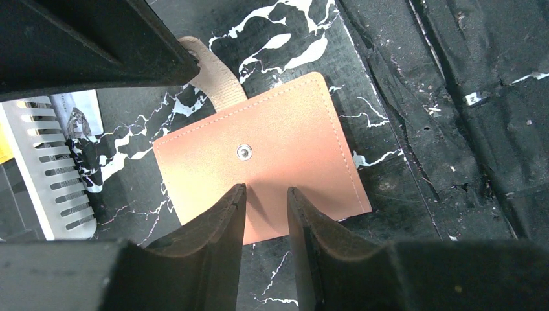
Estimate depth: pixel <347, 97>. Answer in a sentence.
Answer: The camera sees pixel <347, 97> at a depth of 14.8 cm.
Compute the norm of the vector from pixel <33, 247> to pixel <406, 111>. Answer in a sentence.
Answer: The 3D distance between pixel <33, 247> and pixel <406, 111> comes to 15.9 cm.
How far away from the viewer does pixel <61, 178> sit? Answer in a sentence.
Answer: From the viewpoint of this photo, pixel <61, 178> is 19.4 cm away.
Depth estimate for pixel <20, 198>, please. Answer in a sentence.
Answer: The z-distance from the camera to pixel <20, 198> is 21.3 cm.
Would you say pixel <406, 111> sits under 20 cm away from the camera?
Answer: Yes.
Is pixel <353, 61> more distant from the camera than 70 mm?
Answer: Yes.
